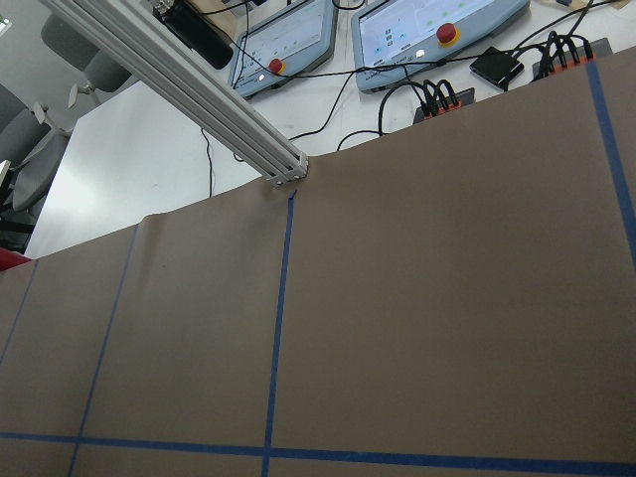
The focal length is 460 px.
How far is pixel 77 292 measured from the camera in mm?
946

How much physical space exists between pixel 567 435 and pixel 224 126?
493 mm

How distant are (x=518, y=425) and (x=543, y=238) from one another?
0.18m

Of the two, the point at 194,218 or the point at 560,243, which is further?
the point at 194,218

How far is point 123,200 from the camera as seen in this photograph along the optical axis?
122.8cm

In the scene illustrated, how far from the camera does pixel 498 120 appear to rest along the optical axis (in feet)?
1.74

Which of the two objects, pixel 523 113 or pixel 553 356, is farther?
pixel 523 113

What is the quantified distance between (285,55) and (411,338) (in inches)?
29.29

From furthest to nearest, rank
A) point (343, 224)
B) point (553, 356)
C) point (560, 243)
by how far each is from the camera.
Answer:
point (343, 224), point (560, 243), point (553, 356)

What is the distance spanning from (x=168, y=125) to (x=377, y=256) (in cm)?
91.0

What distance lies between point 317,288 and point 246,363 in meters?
0.14

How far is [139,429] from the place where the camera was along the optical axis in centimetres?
66.7

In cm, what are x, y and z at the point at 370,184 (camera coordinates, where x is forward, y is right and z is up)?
(60.4, 6.7, 6.9)

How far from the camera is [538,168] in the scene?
0.48m

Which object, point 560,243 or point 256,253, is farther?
point 256,253

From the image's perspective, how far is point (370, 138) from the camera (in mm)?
785

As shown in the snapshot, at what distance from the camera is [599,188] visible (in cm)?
43.5

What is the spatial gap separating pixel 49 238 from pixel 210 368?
1.04 m

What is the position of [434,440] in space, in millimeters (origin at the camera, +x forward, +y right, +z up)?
(428, 108, -190)

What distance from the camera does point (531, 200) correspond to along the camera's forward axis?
1.542ft

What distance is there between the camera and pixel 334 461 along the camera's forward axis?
476 mm

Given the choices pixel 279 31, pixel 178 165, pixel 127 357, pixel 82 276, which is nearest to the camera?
pixel 127 357

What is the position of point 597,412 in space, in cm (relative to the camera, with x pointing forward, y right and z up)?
(36.5, 22.2, -14.1)
